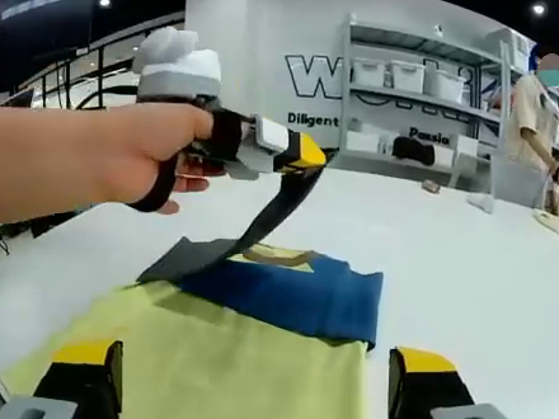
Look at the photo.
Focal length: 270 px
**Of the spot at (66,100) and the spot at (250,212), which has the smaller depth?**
spot at (250,212)

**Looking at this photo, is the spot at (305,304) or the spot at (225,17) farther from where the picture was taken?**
spot at (225,17)

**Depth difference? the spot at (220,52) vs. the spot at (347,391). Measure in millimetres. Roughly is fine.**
2118

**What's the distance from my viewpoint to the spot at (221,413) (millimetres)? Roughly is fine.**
178

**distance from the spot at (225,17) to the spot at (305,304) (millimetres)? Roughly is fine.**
2856

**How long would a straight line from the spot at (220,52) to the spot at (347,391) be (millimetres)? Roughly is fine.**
2821

